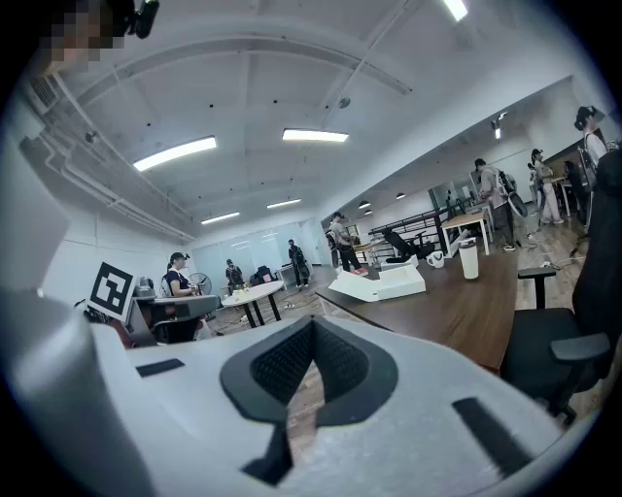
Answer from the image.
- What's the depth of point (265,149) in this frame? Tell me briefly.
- It's about 3.07 m away.
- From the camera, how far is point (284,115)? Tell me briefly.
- 2.24 m from the camera.
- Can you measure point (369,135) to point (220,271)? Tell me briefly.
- Looks like 6.16 m.
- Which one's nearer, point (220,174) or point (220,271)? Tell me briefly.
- Point (220,174) is closer.
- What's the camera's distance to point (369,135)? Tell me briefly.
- 2.90 m from the camera.
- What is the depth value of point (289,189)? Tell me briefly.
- Maybe 5.67 m.
